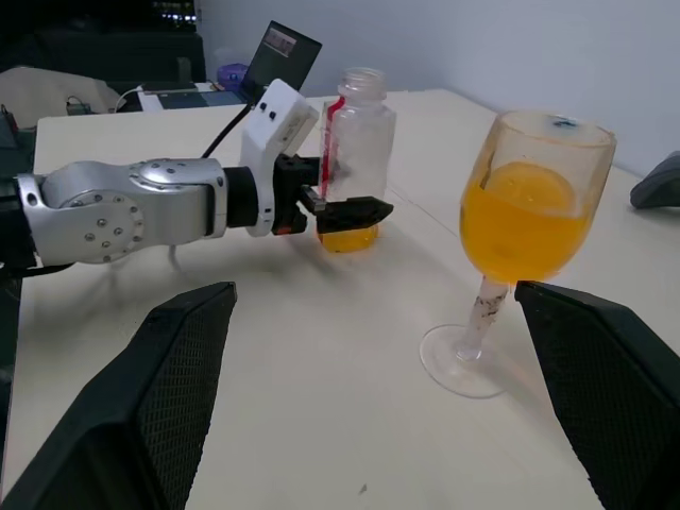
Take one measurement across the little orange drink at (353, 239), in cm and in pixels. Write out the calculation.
Physical span: about 5.7 cm
Edges: (322, 245), (377, 236)
Apparent span = sqrt((377 - 322)^2 + (245 - 236)^2) = 56 px
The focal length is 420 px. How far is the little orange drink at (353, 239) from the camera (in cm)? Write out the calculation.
Distance from the camera = focal length * physical span / apparent span = 420 * 5.7 / 56 = 42.8 cm
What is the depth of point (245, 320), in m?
0.319
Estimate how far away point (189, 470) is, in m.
0.072
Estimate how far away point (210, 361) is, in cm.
8.4
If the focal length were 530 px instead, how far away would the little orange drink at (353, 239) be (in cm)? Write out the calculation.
Distance from the camera = focal length * physical span / apparent span = 530 * 5.7 / 56 = 53.9 cm
